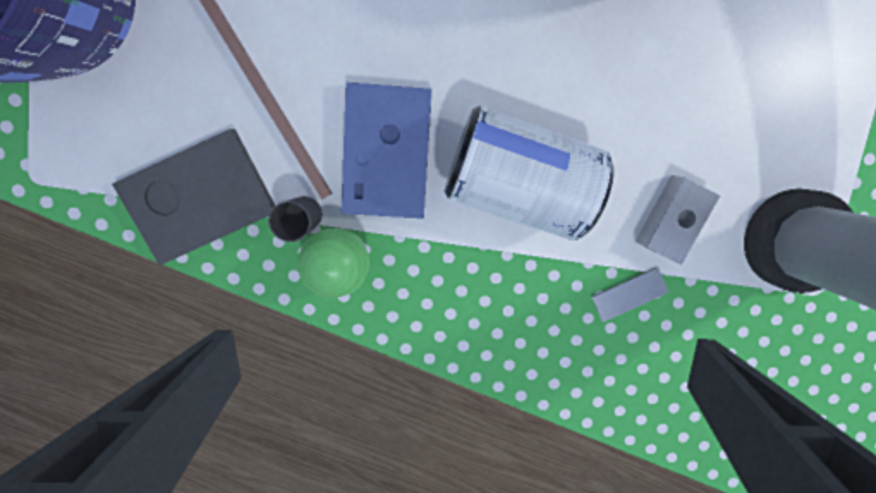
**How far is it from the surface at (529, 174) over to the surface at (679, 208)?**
About 5.8in.

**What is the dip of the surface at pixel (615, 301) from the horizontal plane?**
About 0°.

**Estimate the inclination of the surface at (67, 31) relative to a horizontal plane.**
About 85°.

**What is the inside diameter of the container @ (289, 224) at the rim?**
About 1.2in.

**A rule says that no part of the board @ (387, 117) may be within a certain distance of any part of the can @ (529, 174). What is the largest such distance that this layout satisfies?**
About 0.7in.

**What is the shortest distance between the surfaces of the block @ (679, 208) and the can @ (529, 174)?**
About 2.5in.

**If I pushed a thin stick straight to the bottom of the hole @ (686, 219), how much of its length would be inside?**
About 0.5in.

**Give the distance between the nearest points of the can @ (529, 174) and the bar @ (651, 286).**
About 2.9in.

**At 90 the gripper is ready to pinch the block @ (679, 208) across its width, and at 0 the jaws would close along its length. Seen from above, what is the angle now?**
About 65°.

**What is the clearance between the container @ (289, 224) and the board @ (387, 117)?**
About 0.7in.

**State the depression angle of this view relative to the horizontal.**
About 77°.

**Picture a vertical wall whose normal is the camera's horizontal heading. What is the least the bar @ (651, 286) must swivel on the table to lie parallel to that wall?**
About 26°.

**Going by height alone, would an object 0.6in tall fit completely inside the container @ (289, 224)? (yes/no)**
Yes.

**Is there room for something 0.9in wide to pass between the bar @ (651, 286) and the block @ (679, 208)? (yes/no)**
No.

